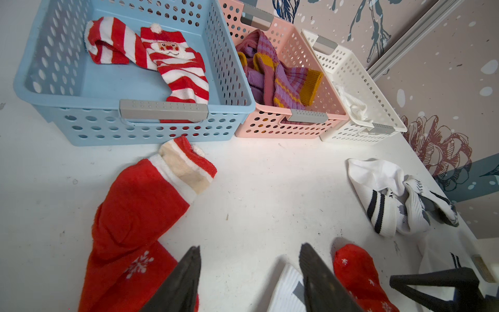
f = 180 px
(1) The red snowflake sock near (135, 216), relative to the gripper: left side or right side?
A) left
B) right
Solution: A
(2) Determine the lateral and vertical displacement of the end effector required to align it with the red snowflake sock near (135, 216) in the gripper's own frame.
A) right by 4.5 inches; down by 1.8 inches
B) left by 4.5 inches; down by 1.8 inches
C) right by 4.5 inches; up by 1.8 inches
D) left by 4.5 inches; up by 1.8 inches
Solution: B
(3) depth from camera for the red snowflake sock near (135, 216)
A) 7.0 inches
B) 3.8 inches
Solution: A
